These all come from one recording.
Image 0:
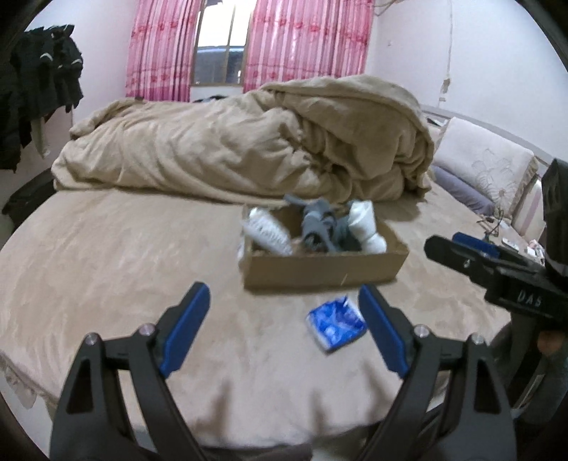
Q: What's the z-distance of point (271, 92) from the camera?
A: 54.4 centimeters
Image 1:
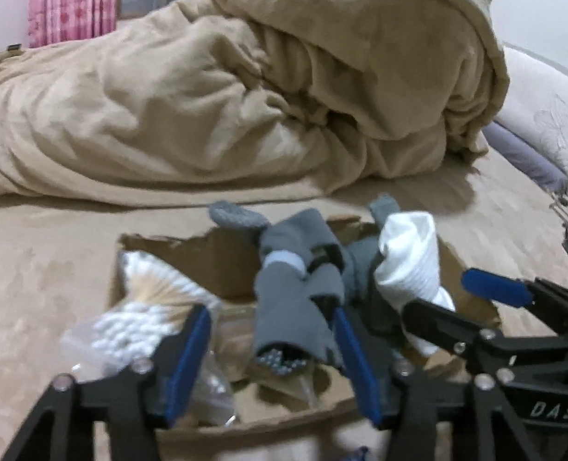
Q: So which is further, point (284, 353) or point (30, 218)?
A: Point (30, 218)
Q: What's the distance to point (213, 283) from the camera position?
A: 20.7 centimeters
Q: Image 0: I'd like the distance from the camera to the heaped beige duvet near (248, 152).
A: 43.8 centimeters
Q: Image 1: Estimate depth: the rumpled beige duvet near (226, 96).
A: 27.4 centimeters
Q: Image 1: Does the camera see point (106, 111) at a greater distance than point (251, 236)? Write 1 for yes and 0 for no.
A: 1
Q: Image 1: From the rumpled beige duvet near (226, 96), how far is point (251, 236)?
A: 17.8 centimeters
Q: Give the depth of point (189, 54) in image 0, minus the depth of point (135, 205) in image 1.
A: 153.2 centimeters
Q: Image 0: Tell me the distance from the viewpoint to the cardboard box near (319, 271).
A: 28.3 centimeters
